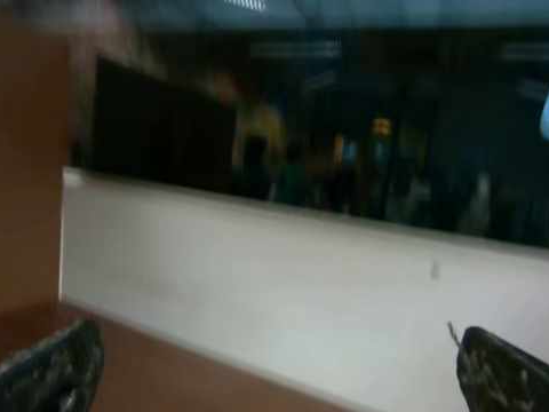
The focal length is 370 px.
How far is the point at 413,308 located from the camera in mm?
747

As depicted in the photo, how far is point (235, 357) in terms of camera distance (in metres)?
0.922

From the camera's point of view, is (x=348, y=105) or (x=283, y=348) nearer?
(x=348, y=105)

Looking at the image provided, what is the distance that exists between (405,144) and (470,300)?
331mm

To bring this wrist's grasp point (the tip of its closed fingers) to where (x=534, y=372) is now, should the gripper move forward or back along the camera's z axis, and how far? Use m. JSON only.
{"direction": "back", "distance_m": 0.028}

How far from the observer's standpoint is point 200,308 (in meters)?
0.959

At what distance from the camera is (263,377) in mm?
878

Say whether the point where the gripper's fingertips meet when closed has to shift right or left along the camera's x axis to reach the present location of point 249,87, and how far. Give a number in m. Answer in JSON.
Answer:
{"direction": "left", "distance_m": 0.061}

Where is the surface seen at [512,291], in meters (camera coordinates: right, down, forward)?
(0.442, 0.158, 0.672)

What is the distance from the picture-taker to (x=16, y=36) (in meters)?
0.958

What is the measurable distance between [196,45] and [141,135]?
0.288 meters

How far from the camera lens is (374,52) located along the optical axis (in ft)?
2.546

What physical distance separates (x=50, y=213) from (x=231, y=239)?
23.27 inches

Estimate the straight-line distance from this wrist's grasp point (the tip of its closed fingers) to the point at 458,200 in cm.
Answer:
72.3

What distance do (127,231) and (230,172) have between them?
14.33 inches

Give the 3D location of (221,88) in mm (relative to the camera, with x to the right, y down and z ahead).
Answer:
(-132, -293, 929)

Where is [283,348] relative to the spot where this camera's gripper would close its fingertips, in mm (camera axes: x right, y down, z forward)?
(19, 299, 774)

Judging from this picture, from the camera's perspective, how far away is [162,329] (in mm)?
1012

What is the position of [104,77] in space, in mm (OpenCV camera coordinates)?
(-493, -374, 1084)

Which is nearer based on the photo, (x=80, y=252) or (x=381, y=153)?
(x=381, y=153)

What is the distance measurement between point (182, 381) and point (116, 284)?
1.284ft

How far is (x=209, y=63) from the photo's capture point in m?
0.939

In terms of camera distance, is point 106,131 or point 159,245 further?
point 106,131

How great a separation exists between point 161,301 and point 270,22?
762 millimetres

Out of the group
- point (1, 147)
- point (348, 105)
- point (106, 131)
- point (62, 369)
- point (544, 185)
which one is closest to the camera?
point (62, 369)

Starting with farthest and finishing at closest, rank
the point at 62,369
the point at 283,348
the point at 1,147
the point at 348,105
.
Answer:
the point at 1,147, the point at 283,348, the point at 348,105, the point at 62,369

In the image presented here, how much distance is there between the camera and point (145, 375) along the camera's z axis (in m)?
0.827
